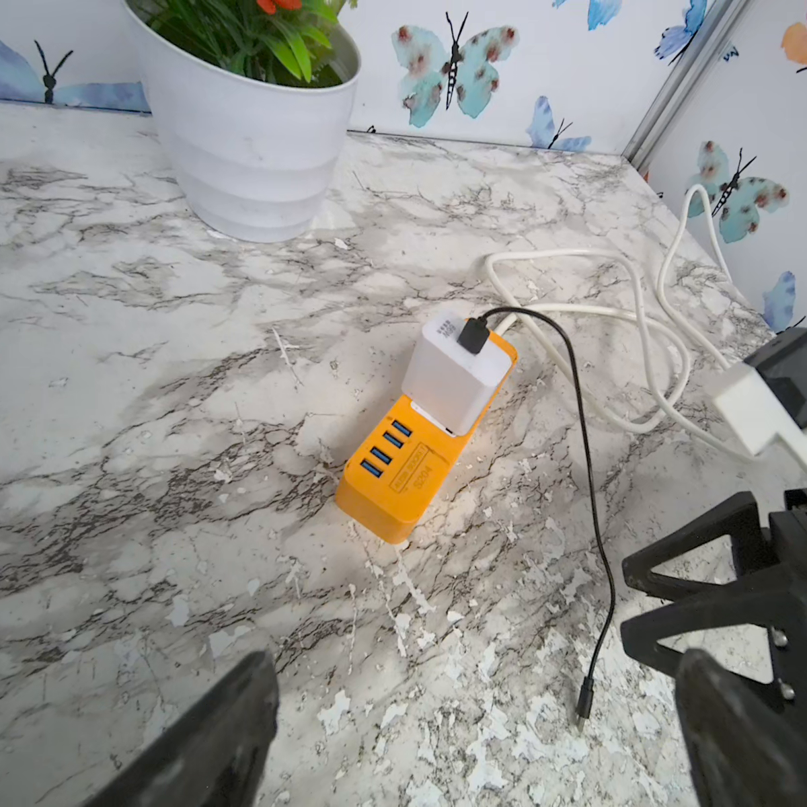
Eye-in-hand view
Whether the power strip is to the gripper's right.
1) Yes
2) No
2) No
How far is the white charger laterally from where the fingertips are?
left: 1.0 cm
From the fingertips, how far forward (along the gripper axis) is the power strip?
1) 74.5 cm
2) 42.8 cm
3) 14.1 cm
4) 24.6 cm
3) 14.1 cm
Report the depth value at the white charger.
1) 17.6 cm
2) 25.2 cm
2) 25.2 cm
